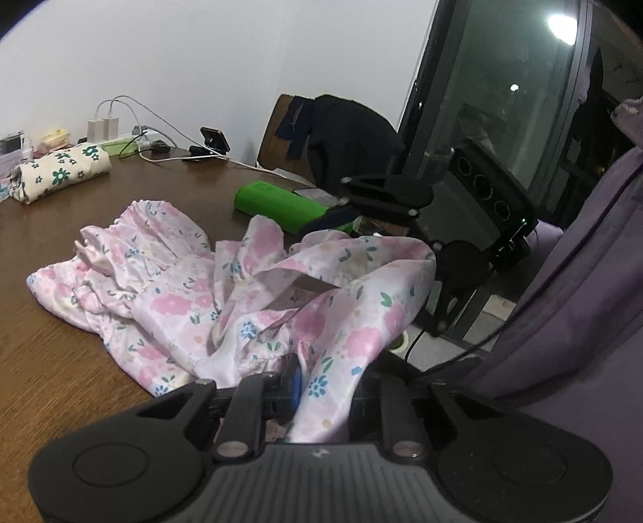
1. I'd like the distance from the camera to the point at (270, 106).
approximately 113.8 cm
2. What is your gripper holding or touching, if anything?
the pink and white cloth
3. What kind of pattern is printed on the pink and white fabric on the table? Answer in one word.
floral
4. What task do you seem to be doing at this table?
handling or folding a garment
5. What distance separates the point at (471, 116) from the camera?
approximately 101.0 cm
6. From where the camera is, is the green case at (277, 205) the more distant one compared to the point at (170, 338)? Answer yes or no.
yes
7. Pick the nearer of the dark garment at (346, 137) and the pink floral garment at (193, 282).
the pink floral garment
